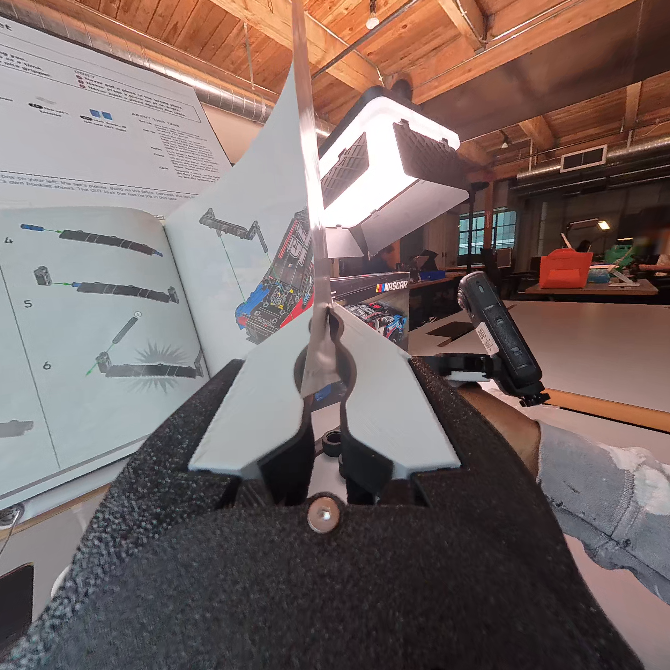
How much distance separates the camera from the spot at pixel (571,74)?
A: 2.65 metres
B: 1.24 metres
Answer: A
Report the depth difference of the spot at pixel (104,36) with respect to the spot at pixel (51,589).
A: 1.10 metres
B: 1.79 metres
C: 0.67 metres
Answer: B
For the spot at pixel (390,7) and the spot at pixel (531,335), which is farther from the camera?
A: the spot at pixel (531,335)
B: the spot at pixel (390,7)
Answer: B
